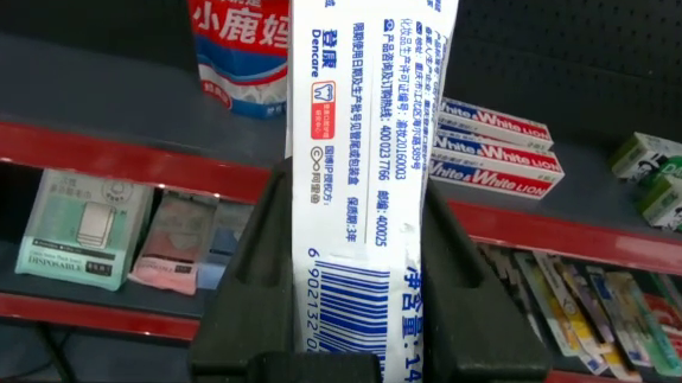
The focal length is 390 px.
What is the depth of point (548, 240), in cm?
43.0
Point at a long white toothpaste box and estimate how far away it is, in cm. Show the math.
Location: (476, 161)
Opposite edges: (492, 189), (501, 143)
Size in the image = √((501 - 492)² + (189 - 143)²) = 47 px
Actual size ≈ 5.1 cm
Distance = focal length · actual size / size in the image = 390 · 5.1 / 47 = 42.3 cm
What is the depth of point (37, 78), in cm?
41.8
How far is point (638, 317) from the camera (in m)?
0.849
